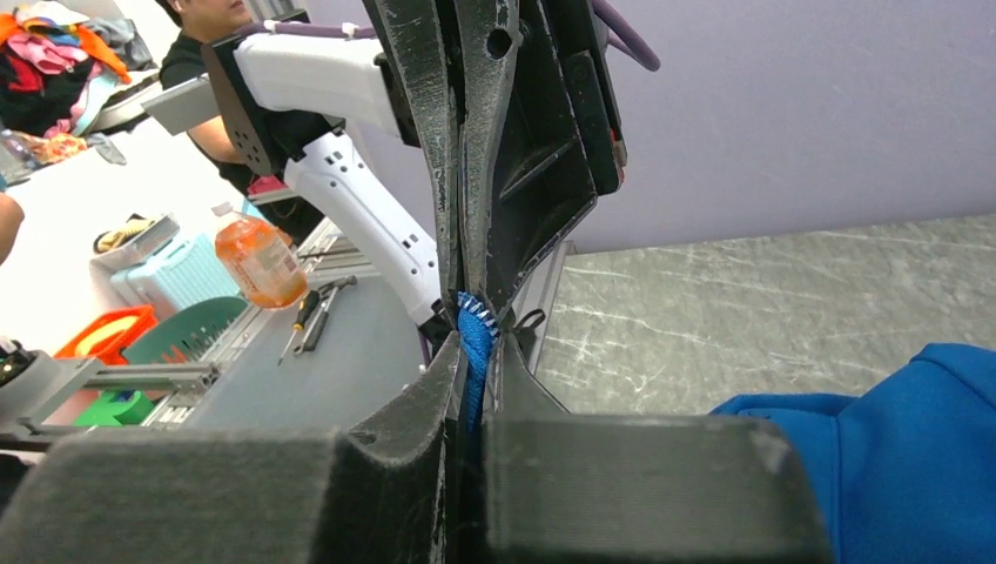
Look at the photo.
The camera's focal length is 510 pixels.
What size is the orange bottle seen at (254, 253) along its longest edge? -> ~199 mm
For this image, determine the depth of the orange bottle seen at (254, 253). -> ~824 mm
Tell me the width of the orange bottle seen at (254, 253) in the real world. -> ~103 mm
